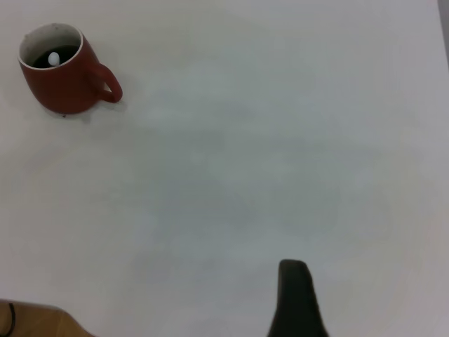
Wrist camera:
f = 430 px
Input: Give your best guess for how wide the cup is. In centimeters, please. Leave out the unit.
Output: 10
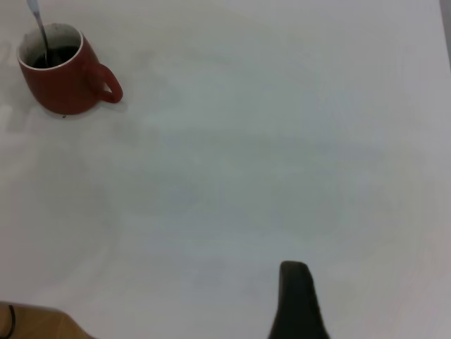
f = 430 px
Input: Give your best guess for how wide the red cup is. In centimeters, please. Leave out the unit.
Output: 9
